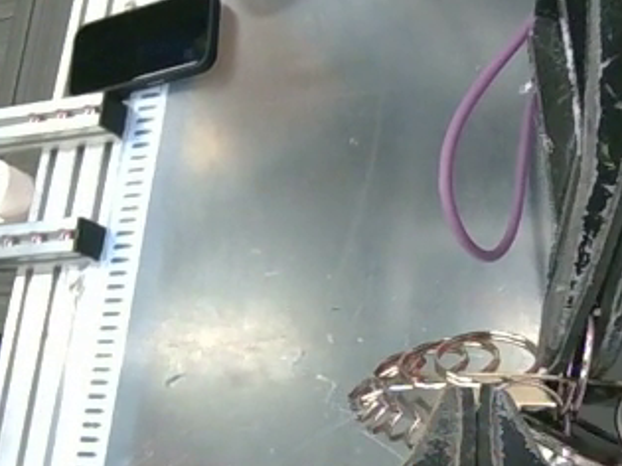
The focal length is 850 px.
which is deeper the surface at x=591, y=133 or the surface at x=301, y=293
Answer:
surface at x=301, y=293
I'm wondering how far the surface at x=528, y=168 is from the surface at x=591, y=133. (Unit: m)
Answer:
0.444
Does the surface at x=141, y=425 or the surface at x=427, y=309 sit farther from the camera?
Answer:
surface at x=141, y=425
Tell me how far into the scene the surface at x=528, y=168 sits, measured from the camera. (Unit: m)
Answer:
0.566
